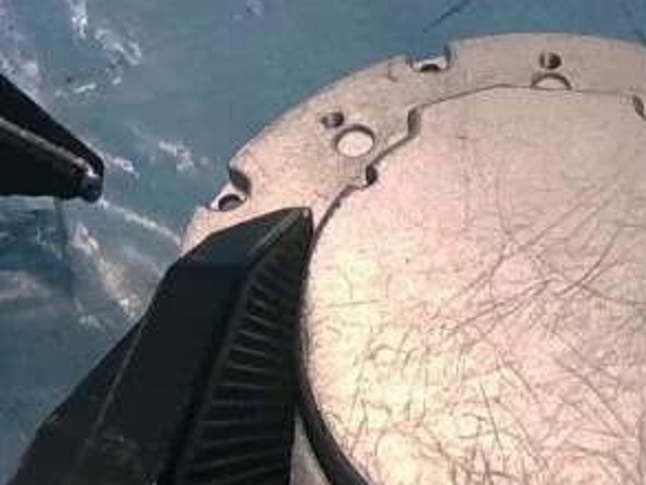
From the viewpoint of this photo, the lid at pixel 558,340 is 9 cm away.
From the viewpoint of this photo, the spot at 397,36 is 17 cm away.
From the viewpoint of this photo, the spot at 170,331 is 8 cm away.
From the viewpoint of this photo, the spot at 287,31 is 17 cm away.
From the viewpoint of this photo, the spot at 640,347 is 9 cm away.
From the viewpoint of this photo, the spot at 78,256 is 15 cm away.
